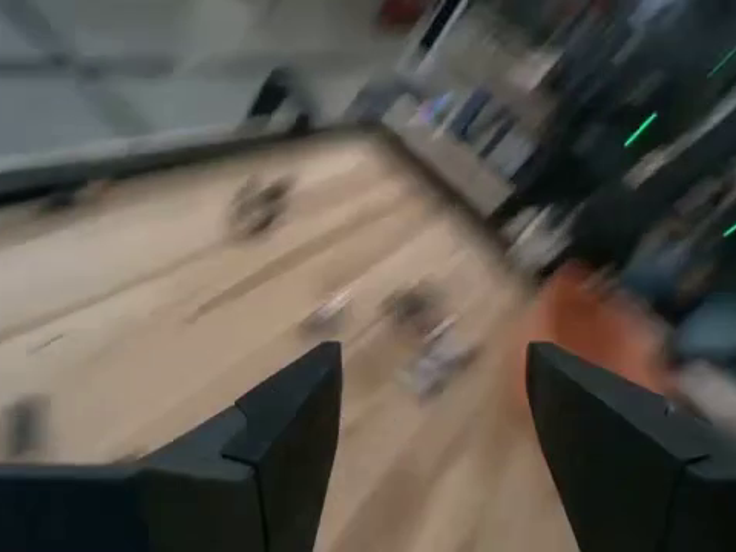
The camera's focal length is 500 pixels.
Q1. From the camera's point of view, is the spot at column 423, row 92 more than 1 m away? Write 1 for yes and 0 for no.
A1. 1

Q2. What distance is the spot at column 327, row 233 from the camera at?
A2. 0.533 m

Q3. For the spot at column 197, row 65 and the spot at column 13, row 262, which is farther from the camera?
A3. the spot at column 197, row 65

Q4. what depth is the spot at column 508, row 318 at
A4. 0.609 m

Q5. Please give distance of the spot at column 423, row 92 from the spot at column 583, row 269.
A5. 1.709 m

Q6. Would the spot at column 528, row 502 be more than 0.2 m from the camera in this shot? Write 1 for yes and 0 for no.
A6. 1

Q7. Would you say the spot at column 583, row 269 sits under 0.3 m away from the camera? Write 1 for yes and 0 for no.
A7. 0

